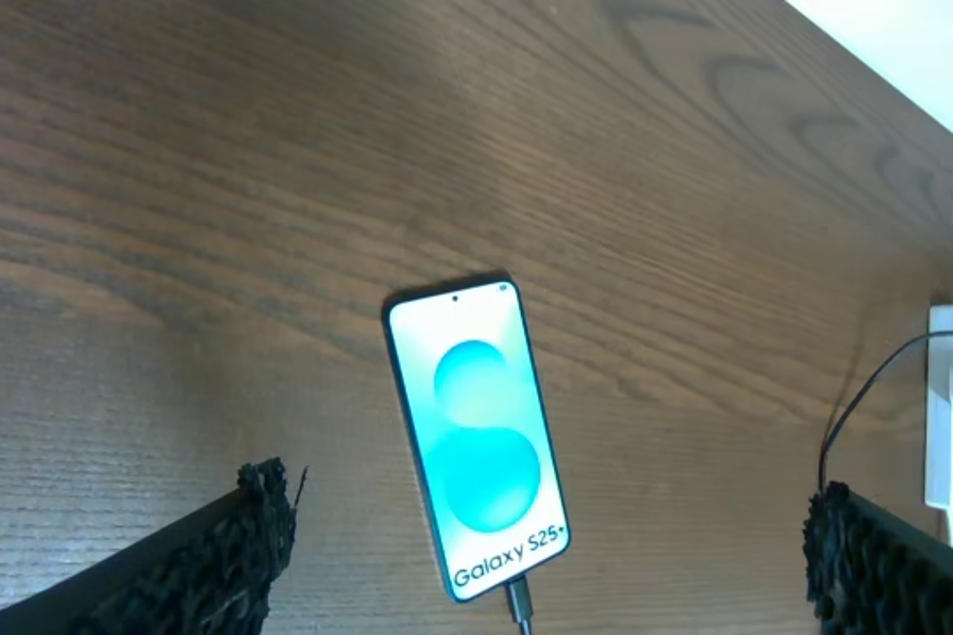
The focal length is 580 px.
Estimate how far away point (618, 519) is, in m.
0.35
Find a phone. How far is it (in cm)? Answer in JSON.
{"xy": [457, 334], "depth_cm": 29.3}
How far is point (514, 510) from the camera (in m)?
0.30
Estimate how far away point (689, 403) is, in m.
0.39
